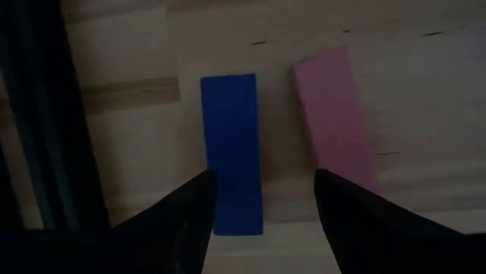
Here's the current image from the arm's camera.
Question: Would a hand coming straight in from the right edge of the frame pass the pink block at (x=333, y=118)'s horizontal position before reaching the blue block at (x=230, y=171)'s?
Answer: Yes

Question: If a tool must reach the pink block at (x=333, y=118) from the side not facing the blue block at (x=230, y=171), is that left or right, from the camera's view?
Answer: Right

